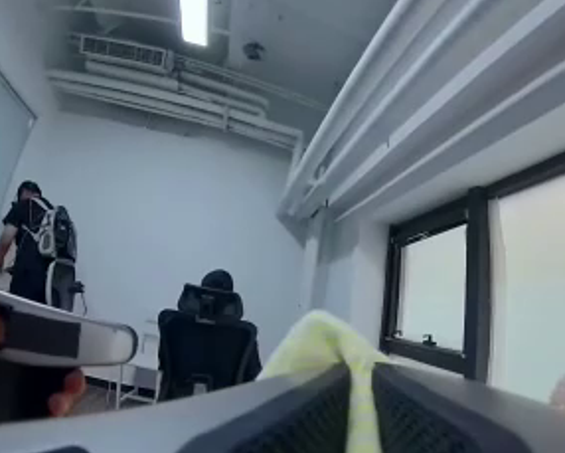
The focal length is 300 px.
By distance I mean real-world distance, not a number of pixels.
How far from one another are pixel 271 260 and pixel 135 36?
112.14 inches

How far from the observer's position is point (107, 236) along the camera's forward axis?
9.991 feet

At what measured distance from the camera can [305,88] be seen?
3092mm

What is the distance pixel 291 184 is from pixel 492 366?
1.93 meters

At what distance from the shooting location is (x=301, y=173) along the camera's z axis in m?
2.17

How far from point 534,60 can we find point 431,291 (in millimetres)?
1419

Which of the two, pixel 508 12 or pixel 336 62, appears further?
pixel 336 62

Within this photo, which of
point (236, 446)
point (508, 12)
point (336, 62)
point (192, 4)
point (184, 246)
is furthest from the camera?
point (184, 246)

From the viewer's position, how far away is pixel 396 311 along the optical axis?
2.06m

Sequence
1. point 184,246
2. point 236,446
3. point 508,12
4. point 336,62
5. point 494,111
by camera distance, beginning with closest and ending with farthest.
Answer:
1. point 236,446
2. point 508,12
3. point 494,111
4. point 336,62
5. point 184,246

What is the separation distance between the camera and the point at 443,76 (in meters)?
0.94

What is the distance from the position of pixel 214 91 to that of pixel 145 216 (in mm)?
1462

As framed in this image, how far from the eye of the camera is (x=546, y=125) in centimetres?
74.7

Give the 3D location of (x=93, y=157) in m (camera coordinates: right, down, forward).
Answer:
(-2.118, -0.738, 3.191)

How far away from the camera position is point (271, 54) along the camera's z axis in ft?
9.08

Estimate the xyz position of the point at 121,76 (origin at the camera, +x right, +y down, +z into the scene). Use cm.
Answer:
(-166.9, -145.8, 278.8)

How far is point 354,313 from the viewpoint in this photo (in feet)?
6.91

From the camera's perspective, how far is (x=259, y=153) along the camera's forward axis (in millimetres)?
3453

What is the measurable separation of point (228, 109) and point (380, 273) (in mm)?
2196

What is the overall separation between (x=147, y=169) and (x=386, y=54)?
2.94 metres

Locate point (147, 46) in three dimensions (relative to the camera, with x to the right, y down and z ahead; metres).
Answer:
(-1.341, -1.644, 2.575)

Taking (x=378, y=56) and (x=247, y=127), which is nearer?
(x=378, y=56)

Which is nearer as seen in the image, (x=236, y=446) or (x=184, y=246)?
(x=236, y=446)
